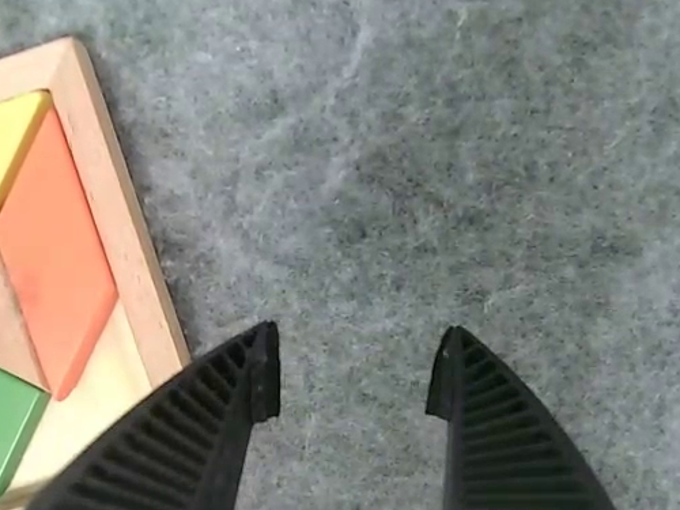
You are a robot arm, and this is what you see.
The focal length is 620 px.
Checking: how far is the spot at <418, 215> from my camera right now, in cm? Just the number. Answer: 17.0
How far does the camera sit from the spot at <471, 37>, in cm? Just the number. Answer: 16.5
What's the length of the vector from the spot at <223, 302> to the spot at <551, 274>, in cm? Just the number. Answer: 9.0
